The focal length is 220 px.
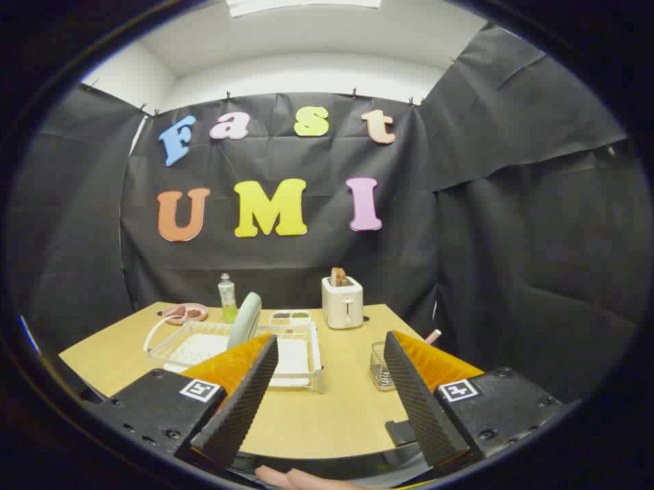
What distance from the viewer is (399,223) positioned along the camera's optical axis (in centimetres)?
110.1

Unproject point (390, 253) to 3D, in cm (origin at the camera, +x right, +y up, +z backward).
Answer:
(32.1, -4.9, -109.2)

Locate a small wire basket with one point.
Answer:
(380, 368)

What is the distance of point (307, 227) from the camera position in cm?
104.5

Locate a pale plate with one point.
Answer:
(244, 320)

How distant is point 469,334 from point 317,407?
2.572ft

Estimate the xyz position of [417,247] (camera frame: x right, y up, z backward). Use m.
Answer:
(0.476, -0.013, -1.095)

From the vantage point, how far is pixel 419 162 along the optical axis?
3.634 ft

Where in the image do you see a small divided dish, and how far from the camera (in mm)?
(291, 315), 805 mm

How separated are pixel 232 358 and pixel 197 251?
103.5cm

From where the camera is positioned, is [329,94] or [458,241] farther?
[329,94]

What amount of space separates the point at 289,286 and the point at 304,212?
0.413m

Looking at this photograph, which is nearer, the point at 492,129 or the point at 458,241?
the point at 492,129

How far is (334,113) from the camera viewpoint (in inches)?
42.34

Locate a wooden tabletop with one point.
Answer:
(314, 414)

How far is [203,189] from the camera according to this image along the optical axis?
960mm

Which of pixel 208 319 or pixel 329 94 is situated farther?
pixel 329 94

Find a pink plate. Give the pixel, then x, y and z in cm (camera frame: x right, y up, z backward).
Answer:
(185, 313), at (-58.9, -31.8, -72.6)

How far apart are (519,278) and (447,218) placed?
1.819 ft

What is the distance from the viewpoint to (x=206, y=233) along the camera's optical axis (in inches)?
37.95

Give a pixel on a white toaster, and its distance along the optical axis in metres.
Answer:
(342, 303), 0.695 metres

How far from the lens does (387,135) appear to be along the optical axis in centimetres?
109.6

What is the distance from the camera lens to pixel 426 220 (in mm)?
1102
